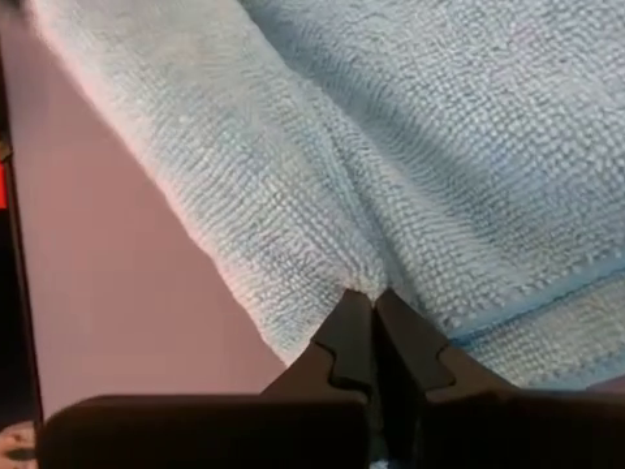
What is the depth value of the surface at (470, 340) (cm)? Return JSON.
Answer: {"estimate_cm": 10.6}
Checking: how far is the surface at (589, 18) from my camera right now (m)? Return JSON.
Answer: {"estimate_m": 0.101}
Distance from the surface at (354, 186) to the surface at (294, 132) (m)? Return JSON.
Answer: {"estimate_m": 0.023}
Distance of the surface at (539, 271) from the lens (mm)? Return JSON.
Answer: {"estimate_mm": 101}
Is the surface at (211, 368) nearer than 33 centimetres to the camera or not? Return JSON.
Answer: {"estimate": true}
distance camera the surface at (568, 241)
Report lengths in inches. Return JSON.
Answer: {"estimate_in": 3.9}
